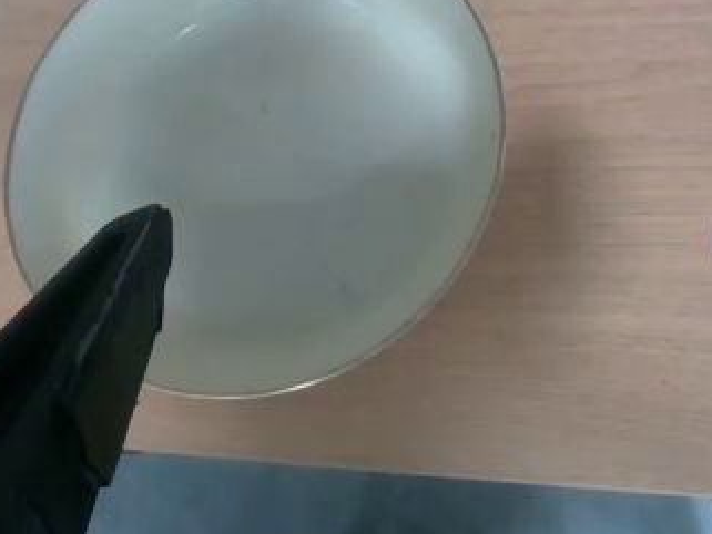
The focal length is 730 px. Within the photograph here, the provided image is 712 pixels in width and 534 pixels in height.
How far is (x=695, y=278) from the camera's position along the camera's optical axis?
0.633 ft

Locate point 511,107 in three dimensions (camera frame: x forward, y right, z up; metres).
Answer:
(0.222, 0.049, 0.050)

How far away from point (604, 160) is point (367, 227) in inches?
2.88

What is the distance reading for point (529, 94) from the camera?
22.2cm

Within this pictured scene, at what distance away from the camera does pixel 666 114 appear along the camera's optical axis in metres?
0.210

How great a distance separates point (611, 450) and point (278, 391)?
0.089m

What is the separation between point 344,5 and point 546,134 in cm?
8.1

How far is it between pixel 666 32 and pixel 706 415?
0.385 feet

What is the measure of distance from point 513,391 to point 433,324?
0.029 metres

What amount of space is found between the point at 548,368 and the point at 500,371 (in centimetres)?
1.3

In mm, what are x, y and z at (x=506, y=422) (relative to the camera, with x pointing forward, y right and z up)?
(194, 41, -41)

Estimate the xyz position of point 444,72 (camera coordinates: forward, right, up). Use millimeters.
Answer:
(219, 27, 60)

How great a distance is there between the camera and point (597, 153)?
0.211m

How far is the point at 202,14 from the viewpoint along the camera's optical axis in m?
0.255

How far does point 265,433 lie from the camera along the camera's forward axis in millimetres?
208

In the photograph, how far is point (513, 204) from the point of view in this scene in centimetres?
21.2

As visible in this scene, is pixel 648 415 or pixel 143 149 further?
pixel 143 149

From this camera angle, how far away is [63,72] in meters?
0.239

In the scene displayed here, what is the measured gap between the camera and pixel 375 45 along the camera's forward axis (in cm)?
23.5
